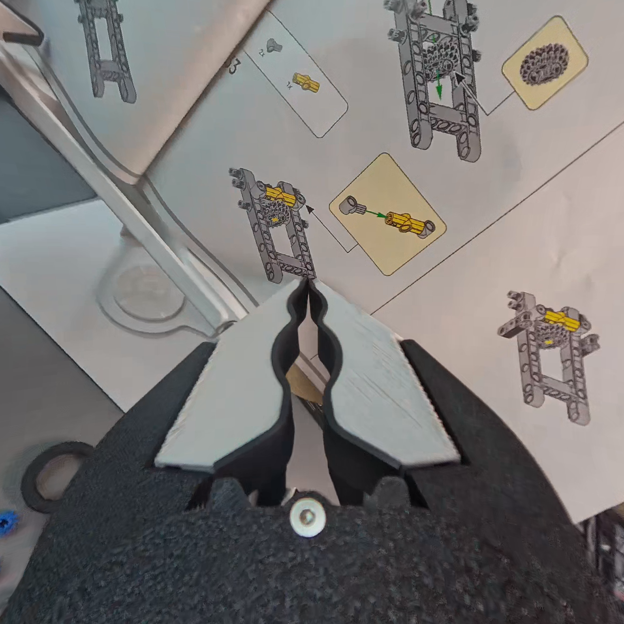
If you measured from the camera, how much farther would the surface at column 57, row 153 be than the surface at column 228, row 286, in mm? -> Approx. 171 millimeters.
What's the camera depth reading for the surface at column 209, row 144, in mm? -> Approx. 142 millimeters.
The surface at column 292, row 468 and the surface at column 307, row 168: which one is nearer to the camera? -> The surface at column 307, row 168.
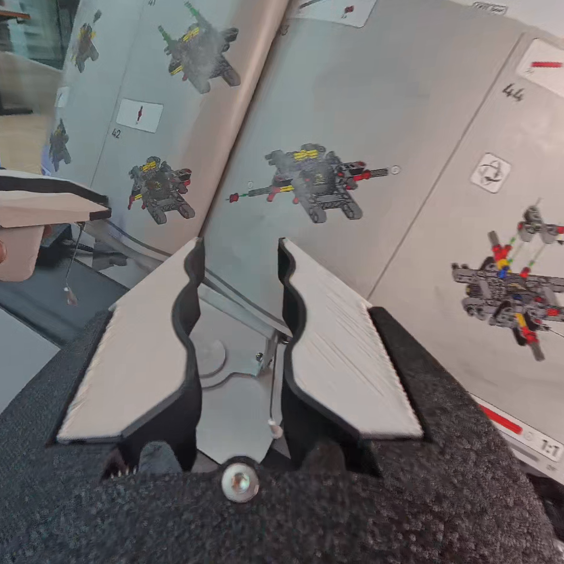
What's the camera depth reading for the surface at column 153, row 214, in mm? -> Approx. 214 millimeters.
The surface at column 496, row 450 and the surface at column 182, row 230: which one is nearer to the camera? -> The surface at column 496, row 450.
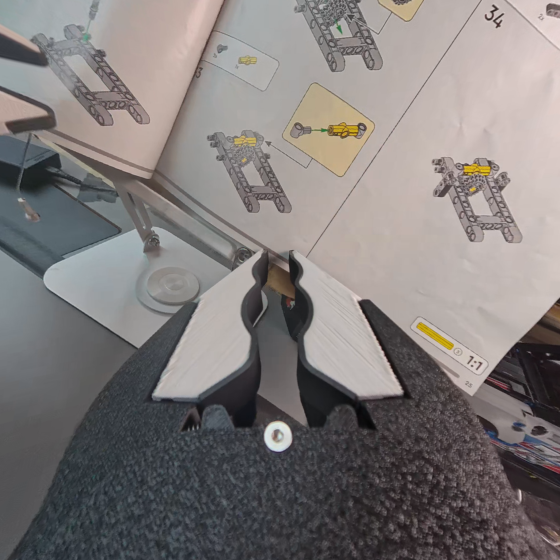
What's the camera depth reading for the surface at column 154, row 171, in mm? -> Approx. 165 millimeters.
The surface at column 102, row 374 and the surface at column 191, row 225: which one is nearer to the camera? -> The surface at column 191, row 225.
